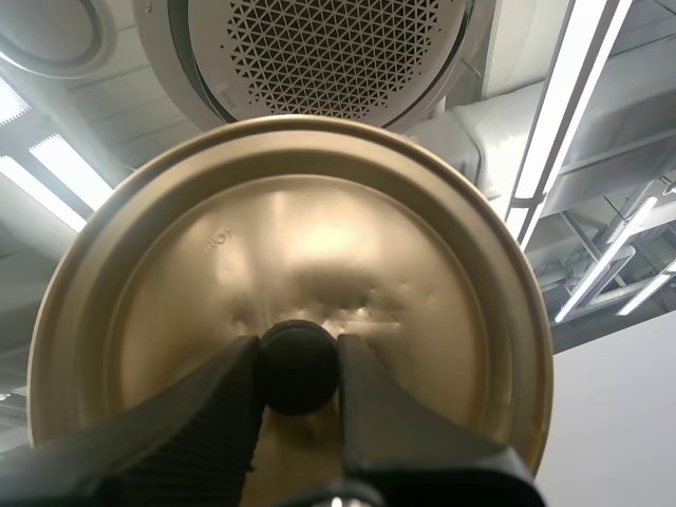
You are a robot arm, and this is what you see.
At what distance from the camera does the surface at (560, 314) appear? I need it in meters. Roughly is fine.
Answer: 2.9
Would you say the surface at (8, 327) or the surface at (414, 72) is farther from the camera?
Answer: surface at (8, 327)
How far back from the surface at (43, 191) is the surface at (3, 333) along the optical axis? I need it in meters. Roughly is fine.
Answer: 1.0
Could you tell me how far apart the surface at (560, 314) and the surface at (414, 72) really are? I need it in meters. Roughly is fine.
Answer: 2.5
